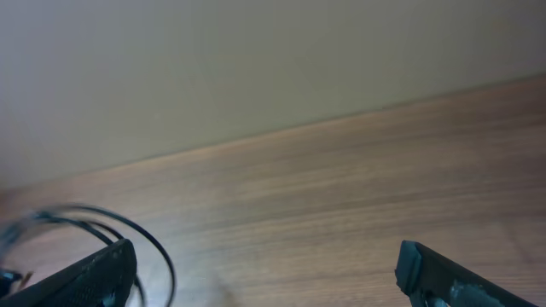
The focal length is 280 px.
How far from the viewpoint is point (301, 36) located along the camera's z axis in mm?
479

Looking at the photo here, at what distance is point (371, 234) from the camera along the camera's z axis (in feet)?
1.213

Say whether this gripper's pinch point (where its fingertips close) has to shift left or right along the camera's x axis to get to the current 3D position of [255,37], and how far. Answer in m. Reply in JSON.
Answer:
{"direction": "left", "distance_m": 0.025}

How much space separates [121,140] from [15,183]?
1.205ft

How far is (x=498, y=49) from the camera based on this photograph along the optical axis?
0.487 m

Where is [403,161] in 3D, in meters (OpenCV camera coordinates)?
(0.217, 0.014, 0.449)

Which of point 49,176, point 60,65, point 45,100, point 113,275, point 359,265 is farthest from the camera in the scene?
point 49,176

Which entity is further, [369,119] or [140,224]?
[369,119]

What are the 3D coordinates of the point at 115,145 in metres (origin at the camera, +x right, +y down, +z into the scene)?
(-0.362, -0.018, 0.644)

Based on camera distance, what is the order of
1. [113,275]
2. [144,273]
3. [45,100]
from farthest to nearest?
[45,100]
[144,273]
[113,275]

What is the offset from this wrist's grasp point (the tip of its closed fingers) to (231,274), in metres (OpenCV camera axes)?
(-0.053, 0.133, 0.287)

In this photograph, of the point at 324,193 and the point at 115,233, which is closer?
the point at 324,193

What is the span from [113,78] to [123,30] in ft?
0.344

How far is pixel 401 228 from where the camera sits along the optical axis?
0.364 meters

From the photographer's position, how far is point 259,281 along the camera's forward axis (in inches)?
14.32

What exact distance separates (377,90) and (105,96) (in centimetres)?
54.9

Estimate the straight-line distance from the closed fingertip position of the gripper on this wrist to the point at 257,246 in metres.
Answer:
0.326

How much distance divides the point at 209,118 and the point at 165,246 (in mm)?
270

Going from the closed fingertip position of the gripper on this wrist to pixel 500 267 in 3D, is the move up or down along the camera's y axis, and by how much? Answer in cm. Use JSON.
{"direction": "down", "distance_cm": 9.1}

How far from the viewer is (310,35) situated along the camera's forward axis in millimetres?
478

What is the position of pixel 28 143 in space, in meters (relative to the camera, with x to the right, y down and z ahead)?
(-0.568, -0.022, 0.644)

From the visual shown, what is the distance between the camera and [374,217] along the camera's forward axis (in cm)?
38.8

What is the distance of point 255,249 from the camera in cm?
40.2

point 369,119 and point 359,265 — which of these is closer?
point 359,265

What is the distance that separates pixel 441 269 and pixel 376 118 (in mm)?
511

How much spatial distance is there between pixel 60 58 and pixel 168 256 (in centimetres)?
41.7

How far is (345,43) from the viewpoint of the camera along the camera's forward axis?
0.486m
